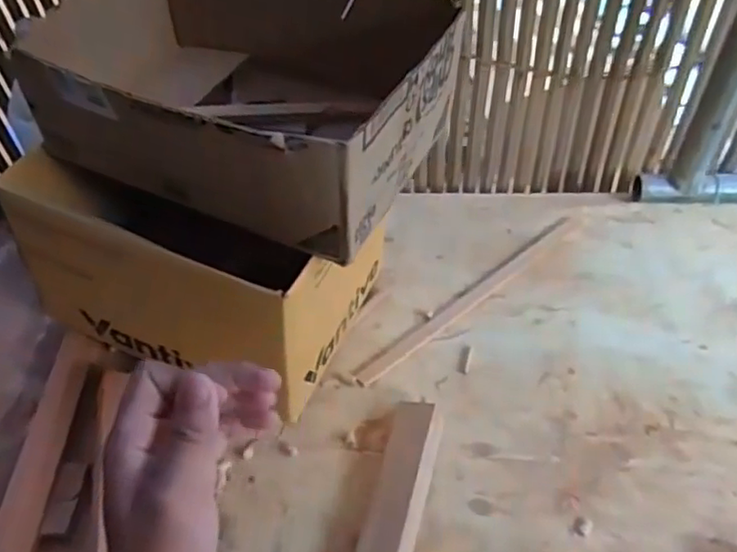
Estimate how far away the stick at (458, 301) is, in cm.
86.0
